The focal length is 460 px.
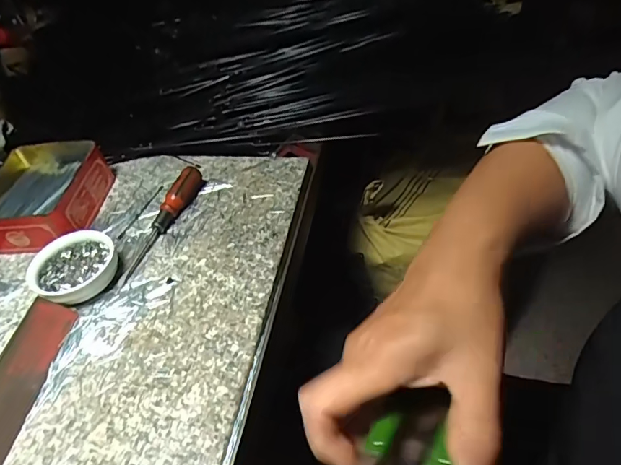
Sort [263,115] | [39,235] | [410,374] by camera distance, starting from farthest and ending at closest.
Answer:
[263,115], [39,235], [410,374]

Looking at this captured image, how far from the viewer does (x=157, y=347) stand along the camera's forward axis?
358 millimetres

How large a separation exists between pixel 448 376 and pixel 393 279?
1.670 feet

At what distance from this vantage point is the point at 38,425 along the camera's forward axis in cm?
32.4

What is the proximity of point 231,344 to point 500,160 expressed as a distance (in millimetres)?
237

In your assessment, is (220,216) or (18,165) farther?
(18,165)

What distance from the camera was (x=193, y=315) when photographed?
0.376 m

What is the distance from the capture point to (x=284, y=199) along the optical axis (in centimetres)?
46.7

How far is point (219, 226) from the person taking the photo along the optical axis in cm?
44.9

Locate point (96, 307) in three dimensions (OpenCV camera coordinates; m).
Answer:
(-0.185, 0.065, 0.394)

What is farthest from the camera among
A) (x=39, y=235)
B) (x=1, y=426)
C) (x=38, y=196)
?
(x=38, y=196)

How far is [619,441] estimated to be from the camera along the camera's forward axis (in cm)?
21.0

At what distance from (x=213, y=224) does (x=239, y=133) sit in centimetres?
13.8

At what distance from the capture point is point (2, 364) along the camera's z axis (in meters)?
0.340

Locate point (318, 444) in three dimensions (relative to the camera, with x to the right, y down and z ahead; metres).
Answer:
(0.004, 0.098, 0.212)

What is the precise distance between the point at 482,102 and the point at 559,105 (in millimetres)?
469

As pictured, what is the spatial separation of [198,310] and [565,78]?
2.798ft

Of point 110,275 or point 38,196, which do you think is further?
point 38,196

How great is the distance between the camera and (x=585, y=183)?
0.995ft

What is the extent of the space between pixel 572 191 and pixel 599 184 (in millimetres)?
18

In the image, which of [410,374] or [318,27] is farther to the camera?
[318,27]

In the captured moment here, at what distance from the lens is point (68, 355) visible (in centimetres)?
36.0

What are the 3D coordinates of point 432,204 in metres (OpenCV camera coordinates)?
(0.195, -0.044, 0.727)
